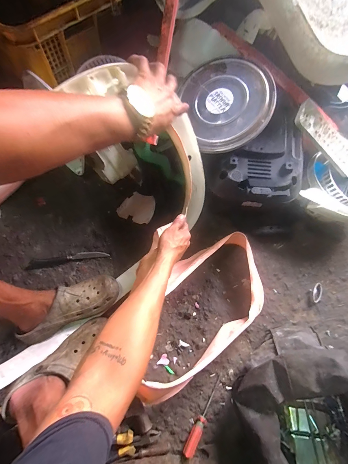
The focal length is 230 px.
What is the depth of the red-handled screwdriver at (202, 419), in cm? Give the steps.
Opposite edges: (219, 375), (187, 459)
Actual size parallel to the image plane ≈ 23.3 cm
Size in pixels = √((219 − 187)² + (459 − 375)²) = 90 px
Distance from the camera = focal length × actual size / size in pixels = 230 × 23.3 / 90 = 59.5 cm
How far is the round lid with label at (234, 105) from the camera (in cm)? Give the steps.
Opposite edges: (179, 97), (277, 97)
Actual size parallel to the image plane ≈ 22.9 cm
Size in pixels = 277 − 179 = 98 px
Distance from the camera = focal length × actual size / size in pixels = 230 × 22.9 / 98 = 53.7 cm
